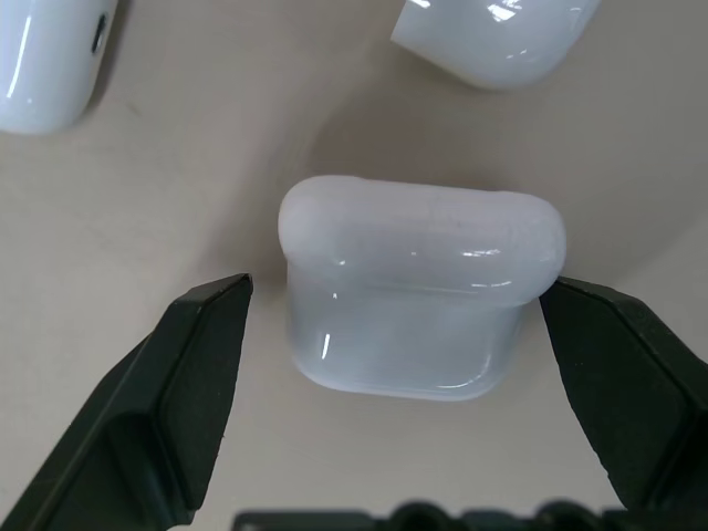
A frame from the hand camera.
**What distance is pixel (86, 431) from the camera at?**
5.6 cm.

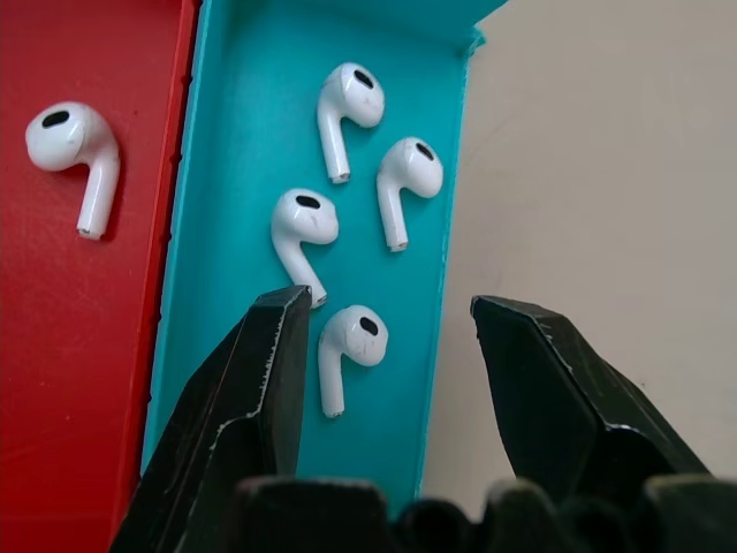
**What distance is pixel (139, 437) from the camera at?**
10.1 cm.

